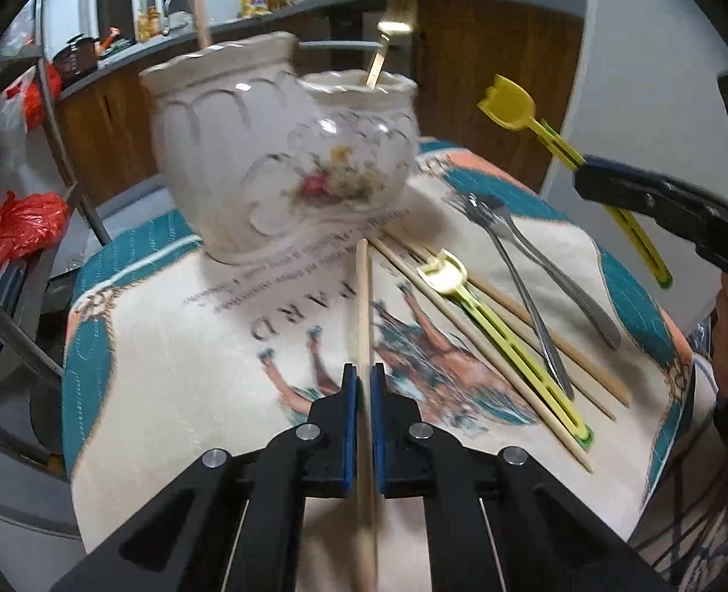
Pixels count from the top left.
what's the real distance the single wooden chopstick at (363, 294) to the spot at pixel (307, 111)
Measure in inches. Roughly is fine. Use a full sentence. As the crow flies, the single wooden chopstick at (363, 294) to the spot at pixel (307, 111) is 4 inches.
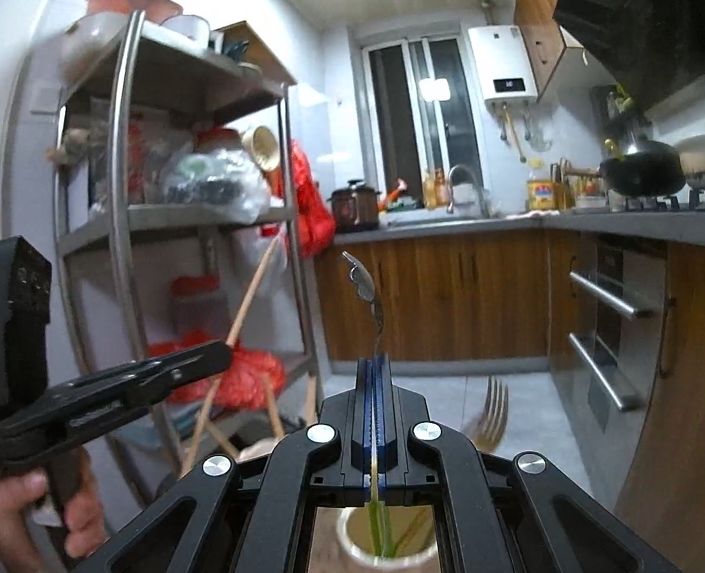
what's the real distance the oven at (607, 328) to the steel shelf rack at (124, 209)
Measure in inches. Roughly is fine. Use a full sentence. As the crow flies, the oven at (607, 328) to the steel shelf rack at (124, 209) is 42 inches.
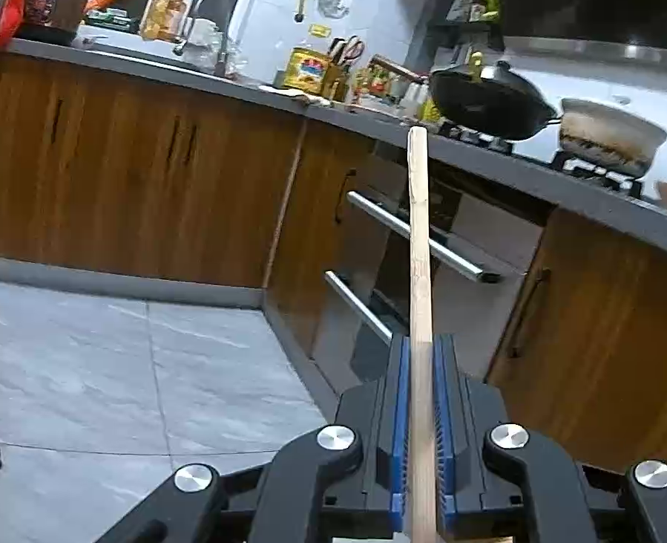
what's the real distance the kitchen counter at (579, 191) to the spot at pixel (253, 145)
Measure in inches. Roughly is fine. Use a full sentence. As the crow flies, the kitchen counter at (579, 191) to the spot at pixel (253, 145) is 45 inches.
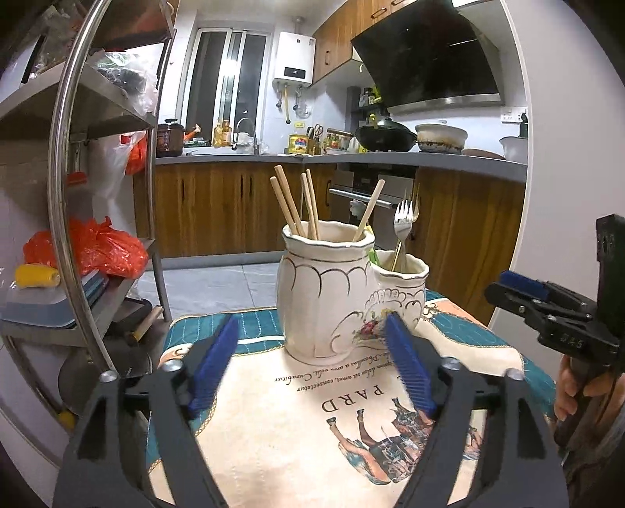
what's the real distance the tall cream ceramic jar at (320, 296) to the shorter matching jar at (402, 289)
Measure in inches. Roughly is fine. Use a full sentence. As the crow flies, the tall cream ceramic jar at (320, 296) to the shorter matching jar at (402, 289) is 4 inches.
